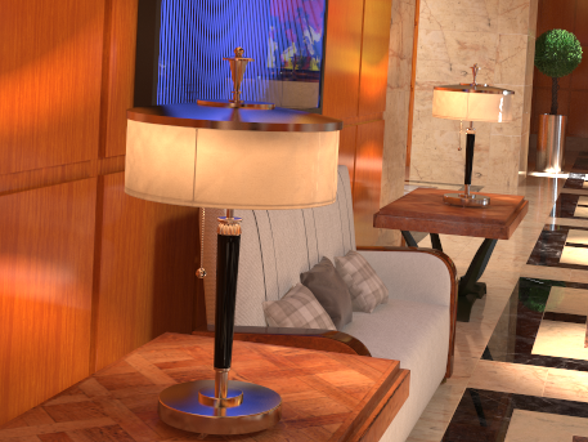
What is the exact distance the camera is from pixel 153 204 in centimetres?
356

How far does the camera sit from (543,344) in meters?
5.86

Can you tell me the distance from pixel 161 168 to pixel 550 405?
3031 millimetres

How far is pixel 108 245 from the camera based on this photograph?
3.27 meters

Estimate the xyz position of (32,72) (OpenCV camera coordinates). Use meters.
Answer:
(-0.63, -0.36, 2.75)

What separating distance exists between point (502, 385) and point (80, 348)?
2.47 meters

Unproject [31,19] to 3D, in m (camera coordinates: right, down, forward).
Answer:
(-0.63, -0.48, 2.71)

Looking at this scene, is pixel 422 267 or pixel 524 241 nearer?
pixel 422 267

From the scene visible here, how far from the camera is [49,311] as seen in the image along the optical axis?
297cm

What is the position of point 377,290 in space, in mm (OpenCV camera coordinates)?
(335, 275, 4585)

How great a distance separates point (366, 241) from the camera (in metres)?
6.73

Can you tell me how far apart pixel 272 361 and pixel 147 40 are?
3.28 feet

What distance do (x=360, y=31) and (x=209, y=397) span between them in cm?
394

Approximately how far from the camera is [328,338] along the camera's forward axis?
335 centimetres

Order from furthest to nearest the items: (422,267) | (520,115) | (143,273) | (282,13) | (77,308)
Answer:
(520,115) > (422,267) > (282,13) > (143,273) > (77,308)

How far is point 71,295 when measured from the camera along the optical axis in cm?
308

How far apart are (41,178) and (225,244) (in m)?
0.69

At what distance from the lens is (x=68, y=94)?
116 inches

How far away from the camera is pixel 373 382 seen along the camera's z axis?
9.42 ft

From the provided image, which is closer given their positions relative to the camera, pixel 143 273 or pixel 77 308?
pixel 77 308

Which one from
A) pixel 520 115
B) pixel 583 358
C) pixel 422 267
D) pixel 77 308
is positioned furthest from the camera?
pixel 520 115

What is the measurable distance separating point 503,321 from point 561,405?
1518mm

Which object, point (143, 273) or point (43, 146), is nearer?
point (43, 146)
